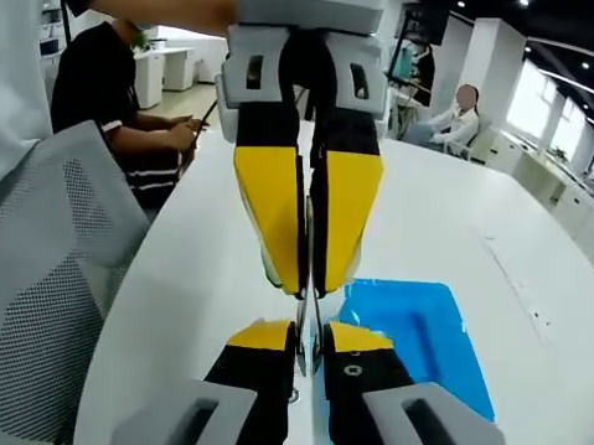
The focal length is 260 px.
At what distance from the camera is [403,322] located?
0.267 metres

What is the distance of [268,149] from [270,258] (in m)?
0.037

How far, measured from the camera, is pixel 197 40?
3434mm

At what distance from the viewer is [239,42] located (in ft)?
0.349

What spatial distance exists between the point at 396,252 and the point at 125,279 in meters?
0.359

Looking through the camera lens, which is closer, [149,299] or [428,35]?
[149,299]

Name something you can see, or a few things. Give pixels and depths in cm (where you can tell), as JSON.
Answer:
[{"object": "mesh chair", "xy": [37, 272]}, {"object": "container", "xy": [422, 327], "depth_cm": 26.1}]

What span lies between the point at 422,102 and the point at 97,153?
2.682m

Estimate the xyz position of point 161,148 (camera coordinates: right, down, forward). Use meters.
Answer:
(-0.409, -0.215, 0.691)

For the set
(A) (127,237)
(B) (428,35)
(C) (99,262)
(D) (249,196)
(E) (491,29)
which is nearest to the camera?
(D) (249,196)

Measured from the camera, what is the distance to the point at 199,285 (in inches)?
10.46

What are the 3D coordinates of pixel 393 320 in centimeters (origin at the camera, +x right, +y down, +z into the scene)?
(10.7, 11.2, 26.8)

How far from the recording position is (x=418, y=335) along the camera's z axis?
0.254m

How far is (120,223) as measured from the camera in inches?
11.14

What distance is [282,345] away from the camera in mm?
86

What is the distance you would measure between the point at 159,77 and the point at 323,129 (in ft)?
12.400

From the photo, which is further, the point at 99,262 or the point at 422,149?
the point at 422,149

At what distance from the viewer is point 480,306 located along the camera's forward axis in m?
0.296
